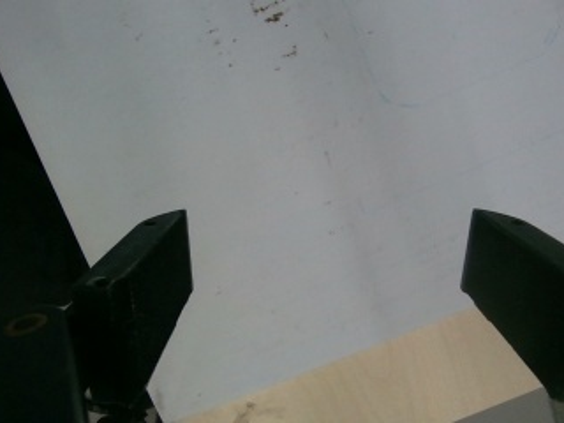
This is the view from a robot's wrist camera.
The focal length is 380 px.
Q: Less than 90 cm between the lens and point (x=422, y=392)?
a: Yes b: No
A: a: Yes
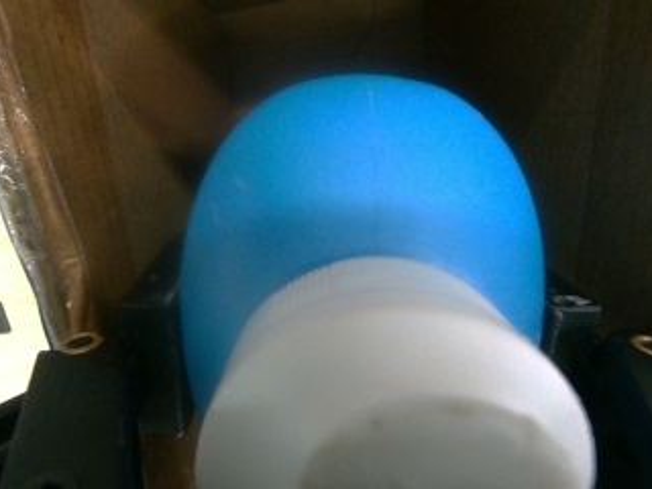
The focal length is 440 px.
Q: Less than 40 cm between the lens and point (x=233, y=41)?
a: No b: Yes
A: b: Yes
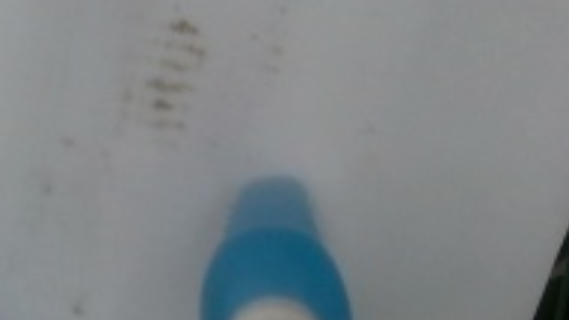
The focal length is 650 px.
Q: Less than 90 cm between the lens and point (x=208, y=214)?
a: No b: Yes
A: b: Yes
